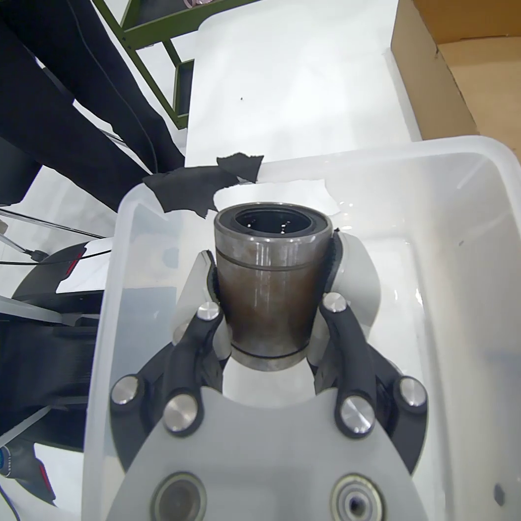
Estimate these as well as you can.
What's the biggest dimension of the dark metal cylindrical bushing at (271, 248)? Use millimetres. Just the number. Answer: 78
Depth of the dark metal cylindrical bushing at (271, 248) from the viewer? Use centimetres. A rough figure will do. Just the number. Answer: 8
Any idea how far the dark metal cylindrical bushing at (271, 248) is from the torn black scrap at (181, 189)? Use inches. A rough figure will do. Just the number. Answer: 3
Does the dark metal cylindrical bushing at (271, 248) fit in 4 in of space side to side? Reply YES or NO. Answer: YES
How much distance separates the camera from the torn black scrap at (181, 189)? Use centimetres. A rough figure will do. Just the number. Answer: 12
